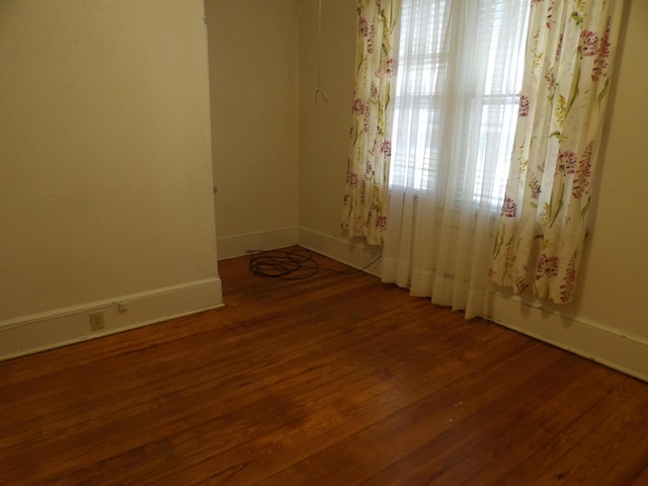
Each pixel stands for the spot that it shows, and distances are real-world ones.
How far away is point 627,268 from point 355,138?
2.02 metres

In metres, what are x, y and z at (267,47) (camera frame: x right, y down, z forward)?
(-0.50, -1.74, 3.75)

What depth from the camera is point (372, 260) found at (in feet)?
11.7

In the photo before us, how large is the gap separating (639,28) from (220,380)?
2.58m

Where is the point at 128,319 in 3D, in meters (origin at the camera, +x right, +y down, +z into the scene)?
(-1.19, 0.46, 2.58)

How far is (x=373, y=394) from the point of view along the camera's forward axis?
79.2 inches

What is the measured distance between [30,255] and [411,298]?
7.75 ft

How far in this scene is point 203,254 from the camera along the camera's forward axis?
2811 millimetres

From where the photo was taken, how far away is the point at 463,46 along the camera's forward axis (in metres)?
2.55

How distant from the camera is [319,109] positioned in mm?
3836

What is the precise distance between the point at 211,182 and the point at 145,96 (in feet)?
2.04

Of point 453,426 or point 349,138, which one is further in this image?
point 349,138

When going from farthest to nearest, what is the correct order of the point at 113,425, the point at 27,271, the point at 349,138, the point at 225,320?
the point at 349,138
the point at 225,320
the point at 27,271
the point at 113,425

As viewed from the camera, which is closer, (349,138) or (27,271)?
(27,271)

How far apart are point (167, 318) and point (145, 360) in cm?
48

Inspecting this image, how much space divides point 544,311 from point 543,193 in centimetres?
69

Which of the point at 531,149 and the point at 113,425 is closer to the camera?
the point at 113,425

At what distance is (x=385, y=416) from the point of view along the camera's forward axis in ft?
6.10

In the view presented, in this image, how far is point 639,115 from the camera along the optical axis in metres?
2.01

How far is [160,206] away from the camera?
8.45 feet

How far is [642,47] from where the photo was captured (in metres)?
1.95

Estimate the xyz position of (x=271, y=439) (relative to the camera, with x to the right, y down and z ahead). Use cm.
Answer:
(-21, 80, 171)

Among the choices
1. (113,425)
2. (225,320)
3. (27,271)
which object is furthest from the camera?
(225,320)
